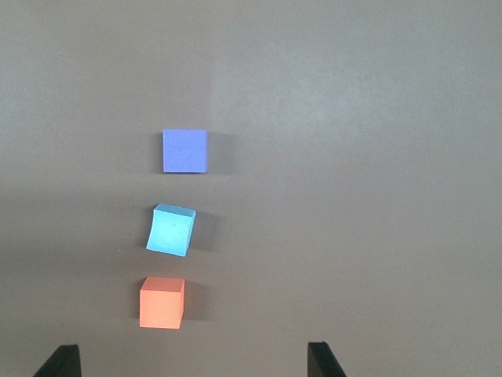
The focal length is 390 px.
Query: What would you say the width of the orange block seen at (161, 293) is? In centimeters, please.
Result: 6.7
